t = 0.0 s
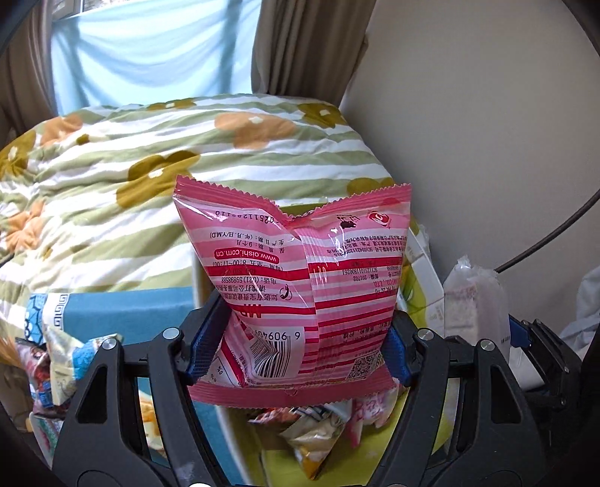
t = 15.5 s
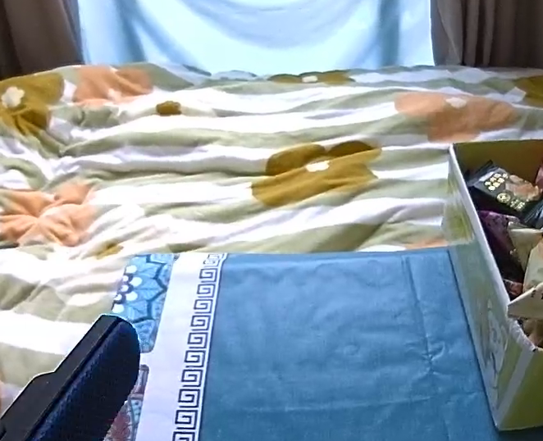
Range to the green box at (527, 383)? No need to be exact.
Approximately 339 millimetres.

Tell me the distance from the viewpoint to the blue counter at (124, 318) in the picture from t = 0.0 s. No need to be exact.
Maybe 249 millimetres.

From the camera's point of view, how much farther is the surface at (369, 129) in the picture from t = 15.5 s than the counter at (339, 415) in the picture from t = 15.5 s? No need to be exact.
731 millimetres, approximately.

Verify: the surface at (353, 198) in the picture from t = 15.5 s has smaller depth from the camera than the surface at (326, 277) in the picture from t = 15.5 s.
Nope.

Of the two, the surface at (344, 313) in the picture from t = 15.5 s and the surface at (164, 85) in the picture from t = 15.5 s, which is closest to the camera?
The surface at (344, 313) in the picture from t = 15.5 s is nearer the lens.

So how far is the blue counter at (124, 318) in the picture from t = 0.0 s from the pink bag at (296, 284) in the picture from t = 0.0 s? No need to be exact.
Best guess: 327 millimetres.

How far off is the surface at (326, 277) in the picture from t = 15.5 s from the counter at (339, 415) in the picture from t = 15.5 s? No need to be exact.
About 196 millimetres apart.

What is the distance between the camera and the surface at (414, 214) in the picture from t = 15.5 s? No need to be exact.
The camera is 951 millimetres from the surface at (414, 214) in the picture from t = 15.5 s.

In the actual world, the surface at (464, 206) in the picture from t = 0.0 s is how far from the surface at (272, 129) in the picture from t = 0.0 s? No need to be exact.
Looks like 761 millimetres.

